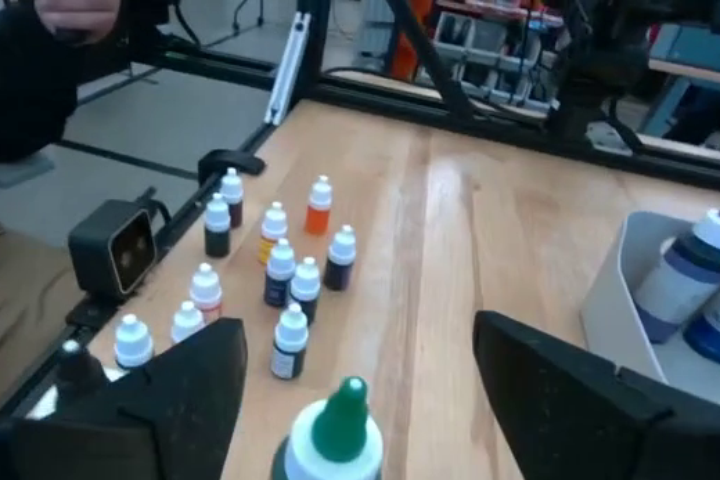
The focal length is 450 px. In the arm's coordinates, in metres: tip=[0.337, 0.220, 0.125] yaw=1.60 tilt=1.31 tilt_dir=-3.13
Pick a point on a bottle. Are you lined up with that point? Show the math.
Bottle: at (327, 457)
Where the gripper would land if it went straight down: (354, 365)
Gap right in the image: about -0.005 m
Gap up in the image: about -0.012 m
Image right, in the arm's axes = (cos(yaw), sin(yaw)) = (cos(1.60), sin(1.60)) = (-0.029, 1.000)
Image up, in the arm's axes = (-sin(yaw), cos(yaw)) = (-1.000, -0.029)
Move = gap right * image right + gap up * image up = -0.005 * (-0.029, 1.000) + (-0.012) * (-1.000, -0.029) = (0.012, -0.005) m
Goal = tip + move = (0.337, 0.220) + (0.012, -0.005) = (0.349, 0.215) m
Length of the move = sqrt(0.012^2 + (-0.005)^2) = 0.013 m
Lined up (within 0.02 m)? 0.013 < 0.02, so yes
